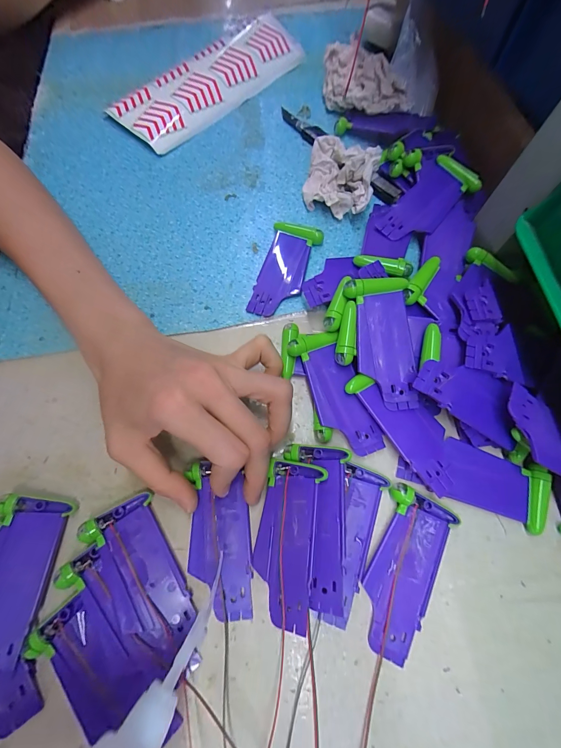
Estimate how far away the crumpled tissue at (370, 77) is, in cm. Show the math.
Opposite edges: (322, 91), (405, 91)
Actual size ≈ 8.3 cm
Size in pixels = 405 − 322 = 83 px
Focal length ≈ 300 px
Depth = focal length × actual size ÷ size in pixels = 300 × 8.3 ÷ 83 = 30.0 cm
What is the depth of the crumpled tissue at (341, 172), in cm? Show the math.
Opposite edges: (357, 145), (338, 220)
Actual size ≈ 6.7 cm
Size in pixels = √((357 − 338)² + (220 − 145)²) = 77 px
Depth = focal length × actual size ÷ size in pixels = 300 × 6.7 ÷ 77 = 26.1 cm
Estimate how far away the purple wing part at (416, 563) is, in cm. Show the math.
Opposite edges: (428, 498), (372, 652)
Actual size ≈ 9.8 cm
Size in pixels = √((428 − 372)² + (652 − 498)²) = 164 px
Depth = focal length × actual size ÷ size in pixels = 300 × 9.8 ÷ 164 = 17.9 cm
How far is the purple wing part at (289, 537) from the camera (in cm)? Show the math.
Opposite edges: (297, 462), (276, 627)
Actual size ≈ 10.2 cm
Size in pixels = √((297 − 276)² + (627 − 462)²) = 166 px
Depth = focal length × actual size ÷ size in pixels = 300 × 10.2 ÷ 166 = 18.4 cm
